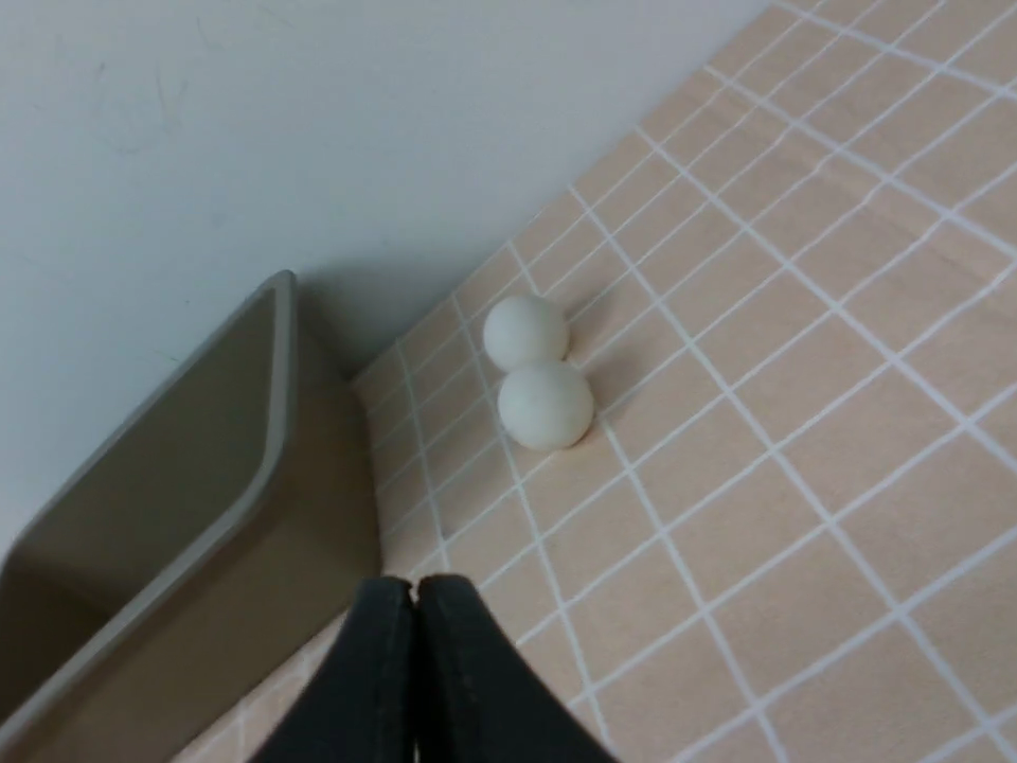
true width of the matte white ball seen at x=545, y=390: 4 centimetres
